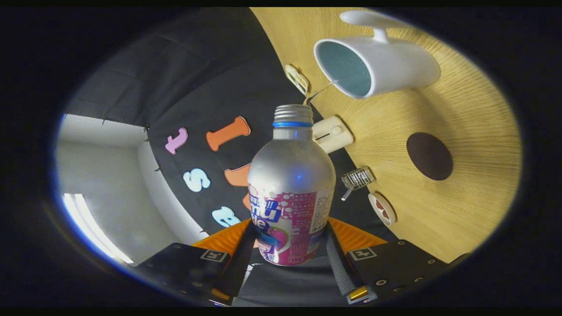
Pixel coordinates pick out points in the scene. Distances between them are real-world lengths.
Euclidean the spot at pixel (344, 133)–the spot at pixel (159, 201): 67.8 in
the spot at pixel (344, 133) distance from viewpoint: 17.1 in
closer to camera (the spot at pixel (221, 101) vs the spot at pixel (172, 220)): the spot at pixel (221, 101)
